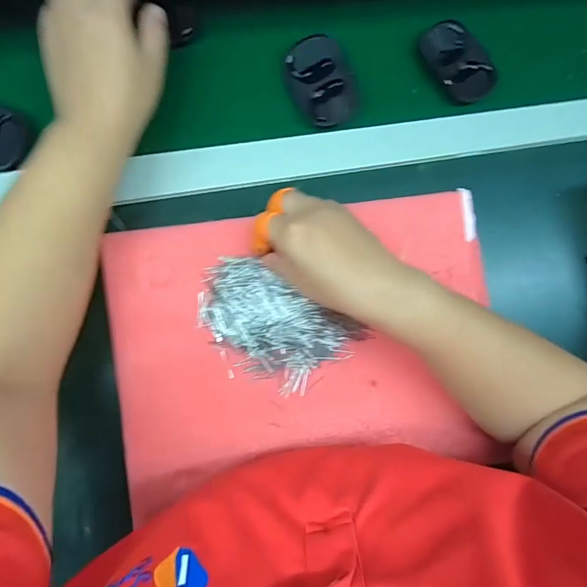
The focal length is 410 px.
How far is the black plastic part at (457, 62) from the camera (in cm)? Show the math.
Edge pixels: (430, 27), (484, 98)
True size ≈ 9.1 cm
Size in pixels = √((484 - 430)² + (98 - 27)²) = 89 px
Distance from the camera = focal length × true size / size in pixels = 410 × 9.1 / 89 = 41.9 cm
